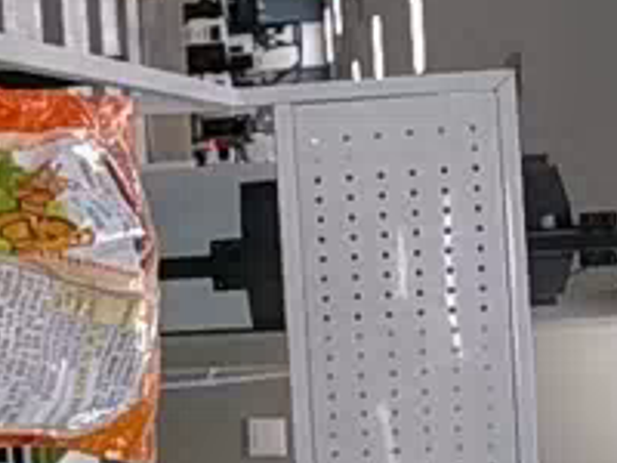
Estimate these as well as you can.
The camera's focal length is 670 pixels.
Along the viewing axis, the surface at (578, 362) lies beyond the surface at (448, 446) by 173.5cm.
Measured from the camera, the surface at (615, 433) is 230.6cm away.
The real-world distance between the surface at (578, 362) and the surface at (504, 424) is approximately 188.6cm.
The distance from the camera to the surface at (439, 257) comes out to 56.5cm.
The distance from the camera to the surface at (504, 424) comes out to 56.8cm.
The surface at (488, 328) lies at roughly 56.9cm from the camera.
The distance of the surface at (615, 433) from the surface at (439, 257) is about 204.7cm.
